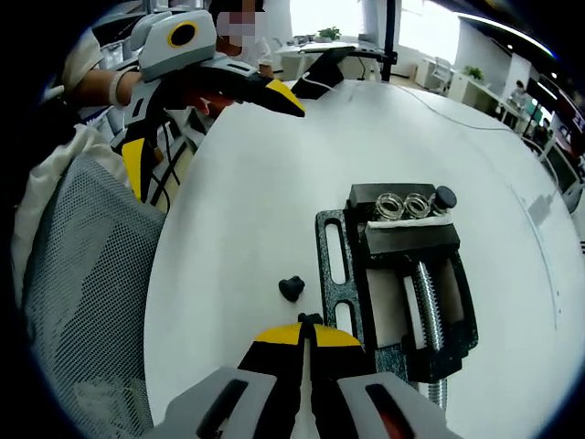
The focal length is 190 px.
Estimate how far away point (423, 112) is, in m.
0.320
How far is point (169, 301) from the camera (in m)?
0.146
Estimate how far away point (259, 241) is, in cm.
17.4
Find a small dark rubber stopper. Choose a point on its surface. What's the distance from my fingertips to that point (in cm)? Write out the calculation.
Where the fingertips would meet: at (308, 319), depth ≈ 12.5 cm
Small dark rubber stopper: at (291, 288), depth ≈ 13.7 cm
Ahead = object depth - fingertip depth = 13.7 - 12.5 = 1.2 cm
Right of the fingertips ≈ -1.3 cm
Down from the fingertips ≈ -2.0 cm
Distance = √(ahead² + right² + down²) = √(1.2² + (-1.3)² + (-2.0)²) = 2.7 cm
